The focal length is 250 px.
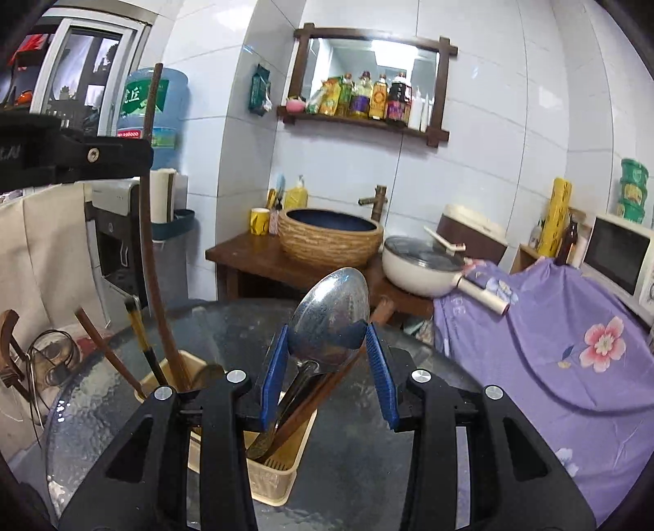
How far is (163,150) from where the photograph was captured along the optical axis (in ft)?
2.270

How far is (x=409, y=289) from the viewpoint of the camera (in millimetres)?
741

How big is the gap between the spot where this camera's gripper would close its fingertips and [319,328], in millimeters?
15

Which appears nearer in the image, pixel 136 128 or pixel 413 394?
pixel 413 394

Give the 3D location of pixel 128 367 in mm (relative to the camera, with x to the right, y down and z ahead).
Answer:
(-342, 179, 307)

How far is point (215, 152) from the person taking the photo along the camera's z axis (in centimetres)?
77.4

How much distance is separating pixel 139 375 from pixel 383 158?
1121mm

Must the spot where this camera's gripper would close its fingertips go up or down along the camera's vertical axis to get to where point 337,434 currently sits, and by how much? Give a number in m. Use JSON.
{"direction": "down", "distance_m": 0.207}

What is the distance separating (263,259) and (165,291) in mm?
453

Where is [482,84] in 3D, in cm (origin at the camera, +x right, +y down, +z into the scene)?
(72.4, -82.8, 76.9)

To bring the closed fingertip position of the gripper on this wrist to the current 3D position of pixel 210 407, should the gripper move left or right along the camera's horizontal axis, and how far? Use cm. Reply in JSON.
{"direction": "left", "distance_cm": 3.5}

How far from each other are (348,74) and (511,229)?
103.3cm

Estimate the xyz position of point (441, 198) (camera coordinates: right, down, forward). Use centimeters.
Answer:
(51.4, -29.1, 101.5)

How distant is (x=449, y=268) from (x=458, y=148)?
617mm

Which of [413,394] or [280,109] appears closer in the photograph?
[413,394]

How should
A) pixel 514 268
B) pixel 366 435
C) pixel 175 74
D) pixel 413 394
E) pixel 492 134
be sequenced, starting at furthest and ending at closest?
pixel 514 268 > pixel 492 134 > pixel 175 74 > pixel 366 435 > pixel 413 394

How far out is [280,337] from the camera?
10.9cm

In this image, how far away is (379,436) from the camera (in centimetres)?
29.9

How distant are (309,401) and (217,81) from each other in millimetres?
1000

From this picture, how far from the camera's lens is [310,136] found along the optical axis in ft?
3.489

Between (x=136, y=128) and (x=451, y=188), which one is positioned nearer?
(x=136, y=128)

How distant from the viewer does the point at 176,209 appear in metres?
0.828

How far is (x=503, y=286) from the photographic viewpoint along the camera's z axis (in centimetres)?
63.5

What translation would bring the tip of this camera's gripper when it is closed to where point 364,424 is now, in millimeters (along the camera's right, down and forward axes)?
(56, 205, 190)

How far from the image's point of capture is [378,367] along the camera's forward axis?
0.295 ft

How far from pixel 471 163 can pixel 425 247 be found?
1.692 ft

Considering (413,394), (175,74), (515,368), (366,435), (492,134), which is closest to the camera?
(413,394)
